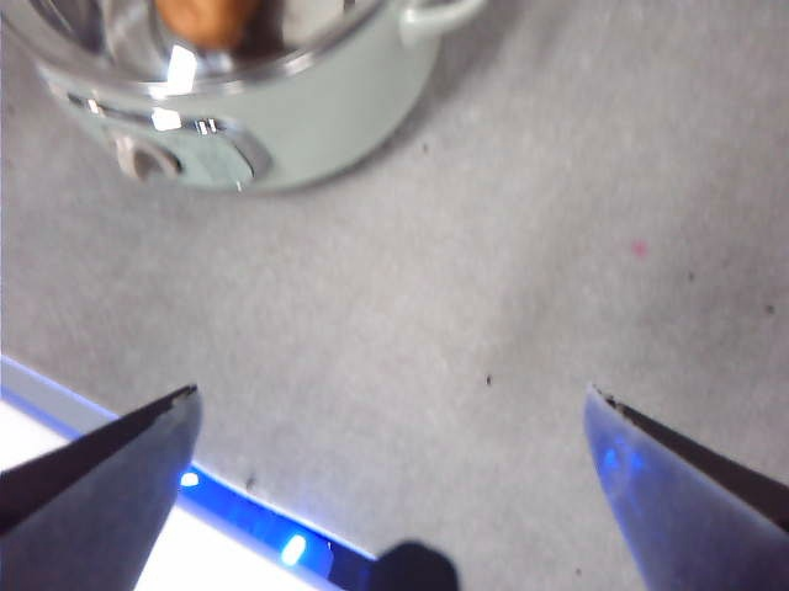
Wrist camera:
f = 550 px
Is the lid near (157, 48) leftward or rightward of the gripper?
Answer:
left
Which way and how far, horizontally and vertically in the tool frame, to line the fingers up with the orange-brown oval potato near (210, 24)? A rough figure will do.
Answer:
11 centimetres to the left, 10 centimetres up
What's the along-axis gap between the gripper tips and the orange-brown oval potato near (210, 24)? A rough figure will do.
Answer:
23 centimetres
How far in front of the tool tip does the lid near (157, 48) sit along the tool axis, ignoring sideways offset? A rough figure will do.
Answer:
24 centimetres
